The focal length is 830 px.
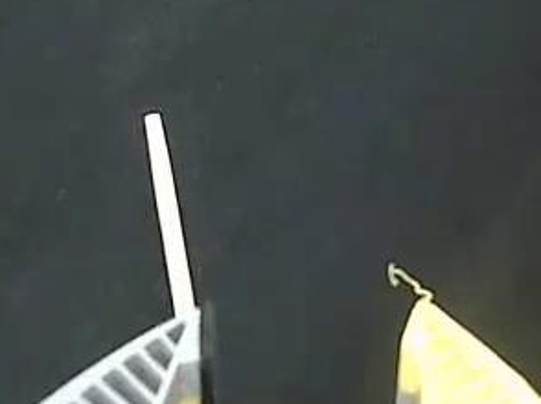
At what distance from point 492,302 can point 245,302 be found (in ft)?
0.25

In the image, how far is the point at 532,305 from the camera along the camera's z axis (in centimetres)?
25.6

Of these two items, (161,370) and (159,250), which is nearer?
(161,370)

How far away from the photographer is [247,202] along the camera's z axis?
24.5 centimetres

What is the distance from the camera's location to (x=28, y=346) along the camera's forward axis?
0.23 meters

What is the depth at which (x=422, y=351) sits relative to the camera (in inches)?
4.75

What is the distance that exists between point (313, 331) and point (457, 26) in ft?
0.35

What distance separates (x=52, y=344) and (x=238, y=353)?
0.05 m

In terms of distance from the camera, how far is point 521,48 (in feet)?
0.89

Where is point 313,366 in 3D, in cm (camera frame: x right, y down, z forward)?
(1.2, 4.7, 23.9)

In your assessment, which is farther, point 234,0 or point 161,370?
point 234,0

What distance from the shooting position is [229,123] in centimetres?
24.9

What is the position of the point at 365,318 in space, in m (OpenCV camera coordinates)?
(0.028, 0.034, 0.245)

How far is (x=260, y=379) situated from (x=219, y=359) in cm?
1.3

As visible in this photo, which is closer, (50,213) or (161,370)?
(161,370)

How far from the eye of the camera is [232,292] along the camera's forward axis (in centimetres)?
23.9

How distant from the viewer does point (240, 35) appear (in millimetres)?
254

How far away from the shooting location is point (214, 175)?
245 millimetres

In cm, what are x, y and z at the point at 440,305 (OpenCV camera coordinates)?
(5.1, 3.1, 25.1)

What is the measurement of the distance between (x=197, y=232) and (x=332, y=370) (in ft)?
0.18

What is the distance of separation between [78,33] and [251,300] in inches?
3.66
